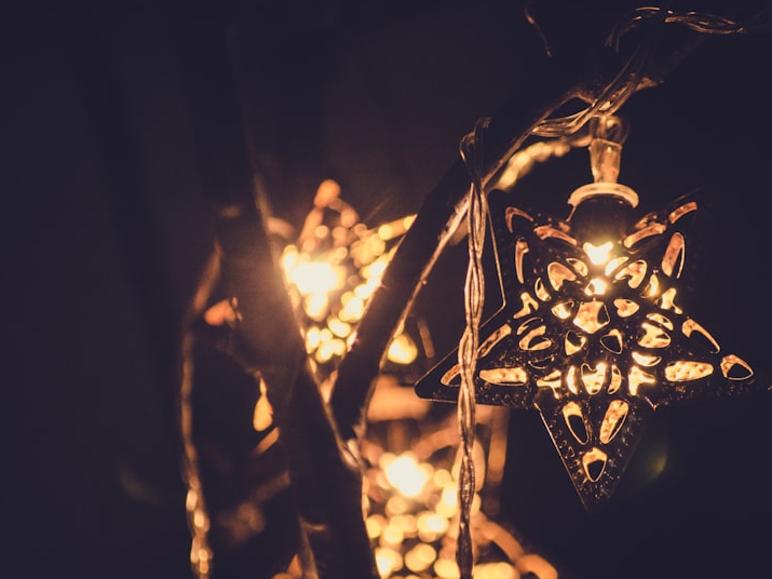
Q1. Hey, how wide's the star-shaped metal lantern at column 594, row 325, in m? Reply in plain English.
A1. 0.063 m, roughly.

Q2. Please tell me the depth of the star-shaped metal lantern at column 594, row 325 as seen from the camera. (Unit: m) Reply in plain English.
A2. It's 0.130 m away.

